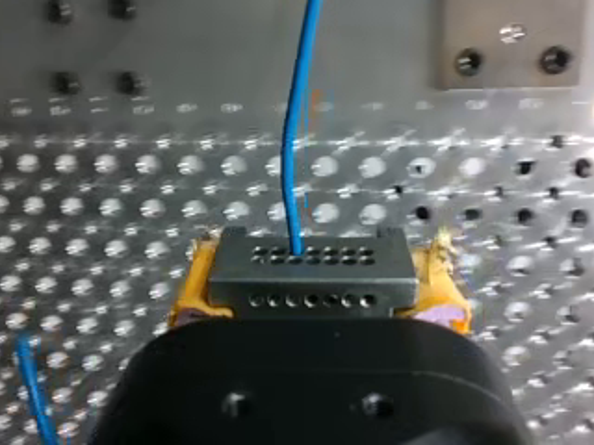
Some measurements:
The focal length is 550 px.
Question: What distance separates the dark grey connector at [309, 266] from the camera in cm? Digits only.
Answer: 12.5

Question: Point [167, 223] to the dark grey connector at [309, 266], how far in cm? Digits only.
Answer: 14.5

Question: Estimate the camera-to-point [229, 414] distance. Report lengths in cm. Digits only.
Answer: 7.4

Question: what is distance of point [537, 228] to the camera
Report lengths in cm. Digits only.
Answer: 22.4

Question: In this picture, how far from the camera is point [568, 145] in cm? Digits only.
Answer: 21.4

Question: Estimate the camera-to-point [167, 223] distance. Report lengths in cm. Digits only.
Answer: 25.6

